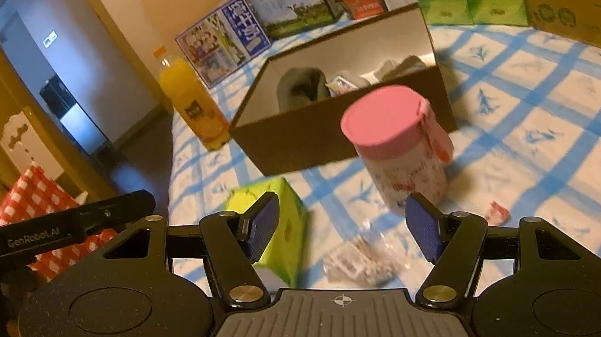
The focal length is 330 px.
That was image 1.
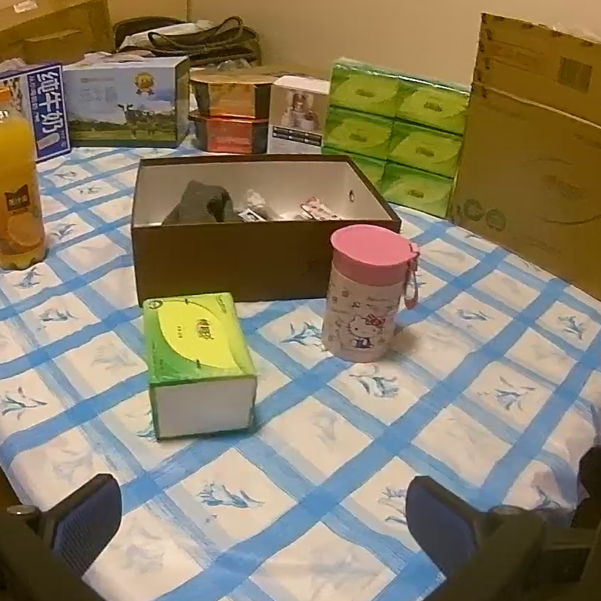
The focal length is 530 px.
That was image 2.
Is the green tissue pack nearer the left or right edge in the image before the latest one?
Right.
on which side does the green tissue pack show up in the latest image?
Left.
